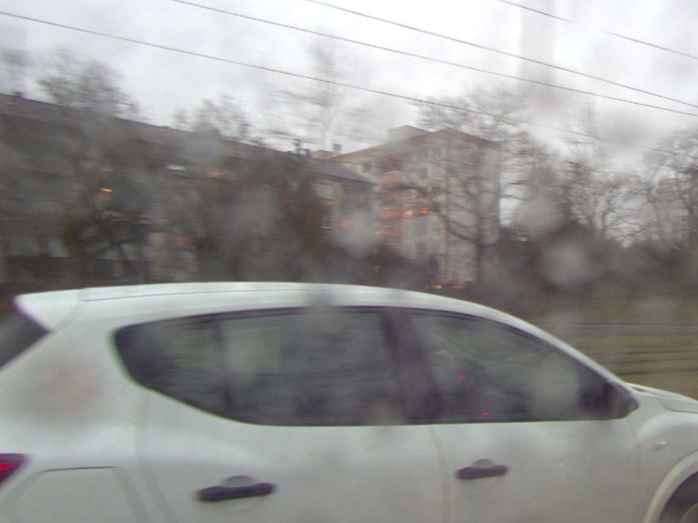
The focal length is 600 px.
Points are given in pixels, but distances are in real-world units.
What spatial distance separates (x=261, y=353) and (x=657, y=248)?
1631 inches

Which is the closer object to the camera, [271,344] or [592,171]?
[271,344]

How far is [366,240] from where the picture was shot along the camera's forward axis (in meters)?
34.0

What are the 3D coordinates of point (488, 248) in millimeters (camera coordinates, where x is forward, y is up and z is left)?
(37077, 788, -8705)

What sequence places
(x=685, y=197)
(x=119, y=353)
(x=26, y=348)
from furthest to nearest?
(x=685, y=197)
(x=119, y=353)
(x=26, y=348)

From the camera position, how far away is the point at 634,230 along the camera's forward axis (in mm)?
40655

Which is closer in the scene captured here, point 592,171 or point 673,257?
point 592,171

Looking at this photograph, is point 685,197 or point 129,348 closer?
point 129,348

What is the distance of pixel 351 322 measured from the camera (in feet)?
7.34

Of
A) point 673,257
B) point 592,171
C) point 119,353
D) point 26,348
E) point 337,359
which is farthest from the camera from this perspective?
point 673,257

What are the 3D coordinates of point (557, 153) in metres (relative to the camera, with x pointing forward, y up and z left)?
(6.68, 1.19, -2.37)

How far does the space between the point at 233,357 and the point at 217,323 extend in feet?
0.65

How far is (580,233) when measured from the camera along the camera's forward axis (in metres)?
39.4

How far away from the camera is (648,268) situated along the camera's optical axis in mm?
36523

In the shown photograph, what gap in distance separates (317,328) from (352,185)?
210ft

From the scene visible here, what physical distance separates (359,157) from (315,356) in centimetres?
1441

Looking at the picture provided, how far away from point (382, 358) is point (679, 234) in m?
42.3

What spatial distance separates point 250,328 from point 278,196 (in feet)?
113

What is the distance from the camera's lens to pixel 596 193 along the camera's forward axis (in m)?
19.3

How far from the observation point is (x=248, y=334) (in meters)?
2.13

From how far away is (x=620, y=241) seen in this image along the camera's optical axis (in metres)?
37.6

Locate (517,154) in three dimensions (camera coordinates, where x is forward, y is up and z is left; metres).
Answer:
(6.63, 1.16, -1.88)

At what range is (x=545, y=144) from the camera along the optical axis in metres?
6.55
